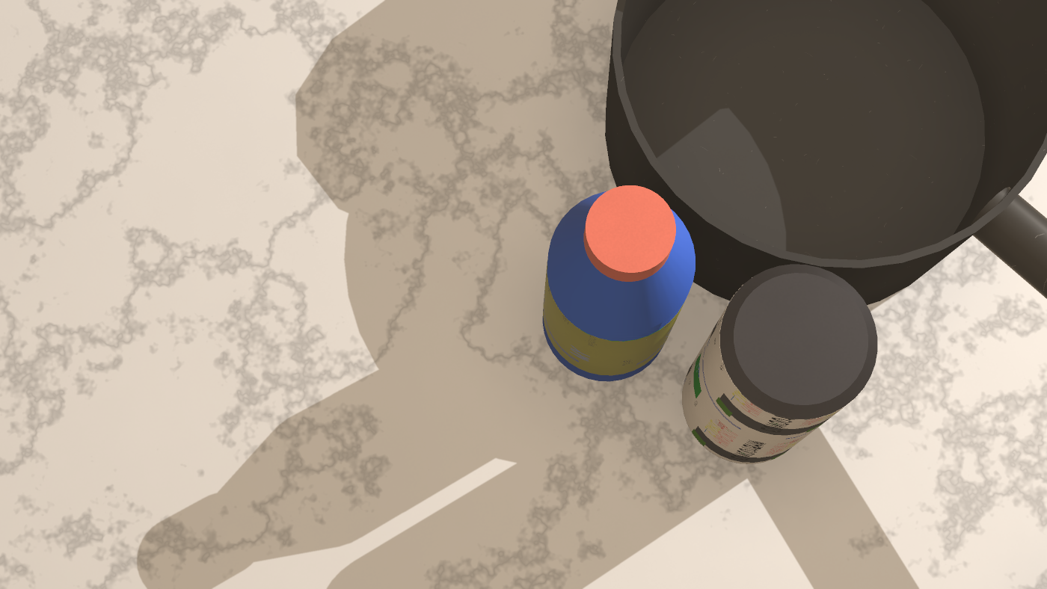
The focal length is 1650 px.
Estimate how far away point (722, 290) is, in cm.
67.7
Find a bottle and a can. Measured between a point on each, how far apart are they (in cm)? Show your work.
Bottle: at (615, 282), depth ≈ 56.0 cm
Can: at (779, 363), depth ≈ 54.7 cm
Gap in the image plane ≈ 6.0 cm
Depth gap = 56.0 - 54.7 = 1.3 cm
Straight-line distance = sqrt(gap in the image plane^2 + depth gap^2) = sqrt(6.0^2 + 1.3^2) = 6.1 cm
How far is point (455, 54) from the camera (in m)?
0.712
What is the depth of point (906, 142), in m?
0.700
